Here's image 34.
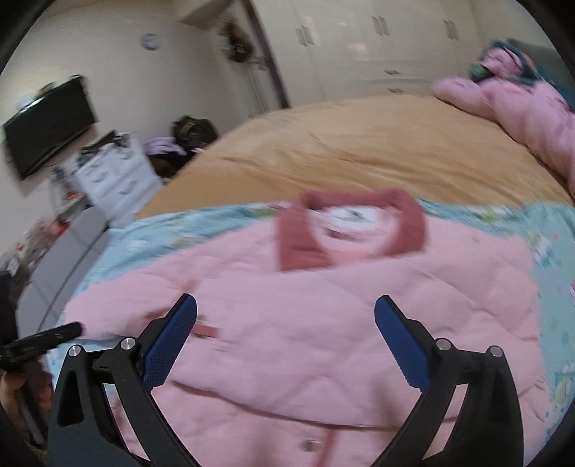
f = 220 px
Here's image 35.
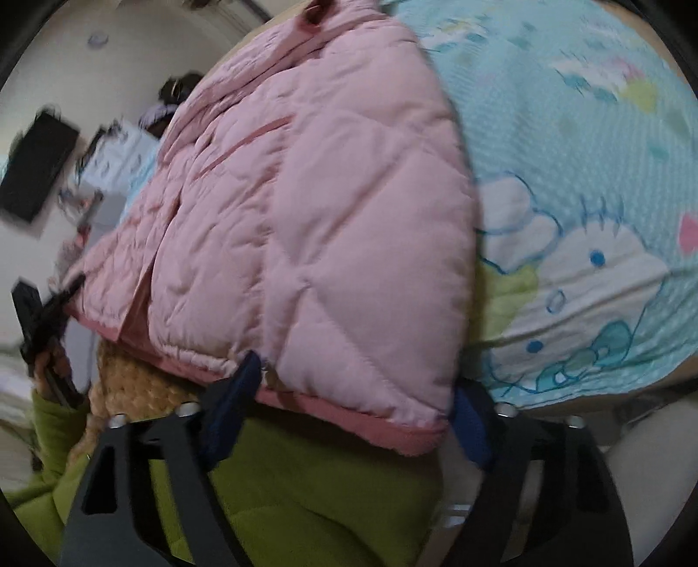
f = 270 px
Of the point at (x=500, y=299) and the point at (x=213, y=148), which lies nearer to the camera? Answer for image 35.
point at (x=500, y=299)

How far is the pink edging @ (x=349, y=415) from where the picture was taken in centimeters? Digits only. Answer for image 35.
9.8

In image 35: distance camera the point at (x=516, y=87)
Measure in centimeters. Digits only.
10.6

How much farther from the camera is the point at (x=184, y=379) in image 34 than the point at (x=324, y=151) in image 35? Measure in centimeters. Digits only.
8.2

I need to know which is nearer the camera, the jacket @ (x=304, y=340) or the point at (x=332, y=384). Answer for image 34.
point at (x=332, y=384)

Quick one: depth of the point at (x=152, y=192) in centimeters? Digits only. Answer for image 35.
34.6

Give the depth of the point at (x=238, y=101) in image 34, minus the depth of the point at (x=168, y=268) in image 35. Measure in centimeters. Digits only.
260.1

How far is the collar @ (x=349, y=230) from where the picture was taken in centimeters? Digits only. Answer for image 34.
32.8

